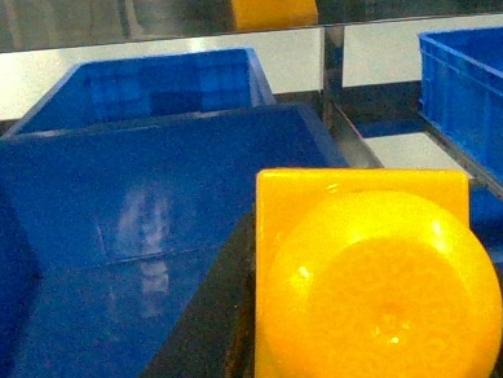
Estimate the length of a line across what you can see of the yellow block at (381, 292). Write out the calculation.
True span ≈ 3.0 cm
Edge pixels: (257, 292), (499, 292)
Apparent span = 499 − 257 = 242 px
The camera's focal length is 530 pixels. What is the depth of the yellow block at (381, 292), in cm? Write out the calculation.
Distance = focal length × true span ÷ apparent span = 530 × 3.0 ÷ 242 = 6.6 cm
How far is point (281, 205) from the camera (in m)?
0.076
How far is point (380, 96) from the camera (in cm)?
103.3
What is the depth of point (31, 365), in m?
0.480
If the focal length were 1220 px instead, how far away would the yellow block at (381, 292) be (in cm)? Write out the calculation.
Distance = focal length × true span ÷ apparent span = 1220 × 3.0 ÷ 242 = 15.1 cm
